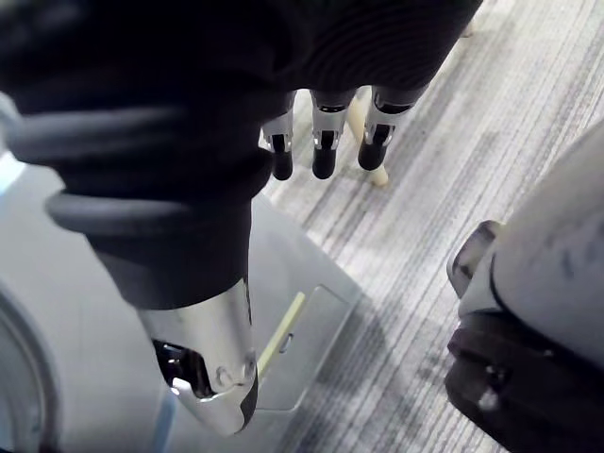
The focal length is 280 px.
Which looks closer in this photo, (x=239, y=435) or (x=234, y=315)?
(x=234, y=315)

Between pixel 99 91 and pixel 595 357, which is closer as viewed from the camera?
pixel 99 91

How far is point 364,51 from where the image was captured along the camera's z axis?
0.177 feet

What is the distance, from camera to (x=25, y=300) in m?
0.152

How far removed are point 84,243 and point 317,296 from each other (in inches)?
9.27

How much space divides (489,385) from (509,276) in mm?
31

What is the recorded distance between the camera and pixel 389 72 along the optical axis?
62 millimetres

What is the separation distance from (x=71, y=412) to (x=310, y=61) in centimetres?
24.8

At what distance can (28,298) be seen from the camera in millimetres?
153

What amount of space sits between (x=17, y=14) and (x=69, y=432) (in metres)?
0.248

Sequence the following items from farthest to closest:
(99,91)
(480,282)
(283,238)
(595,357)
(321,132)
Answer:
(283,238) → (321,132) → (480,282) → (595,357) → (99,91)

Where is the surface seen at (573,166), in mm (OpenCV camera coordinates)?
(61, -16, 62)

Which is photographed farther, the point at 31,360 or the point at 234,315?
the point at 31,360

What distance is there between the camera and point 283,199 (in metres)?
0.604

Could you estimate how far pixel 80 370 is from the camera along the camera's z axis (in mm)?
182

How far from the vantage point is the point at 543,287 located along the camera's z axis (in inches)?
2.63

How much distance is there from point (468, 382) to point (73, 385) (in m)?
0.224

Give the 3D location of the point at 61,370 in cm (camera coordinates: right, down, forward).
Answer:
(-14.4, 8.2, 17.4)

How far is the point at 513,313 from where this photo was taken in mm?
76

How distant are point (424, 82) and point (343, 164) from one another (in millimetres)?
506

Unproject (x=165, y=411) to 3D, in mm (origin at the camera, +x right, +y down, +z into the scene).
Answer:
(-107, 144, 236)

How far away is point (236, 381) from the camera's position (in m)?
0.069

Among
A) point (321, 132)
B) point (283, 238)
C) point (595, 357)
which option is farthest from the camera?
point (283, 238)
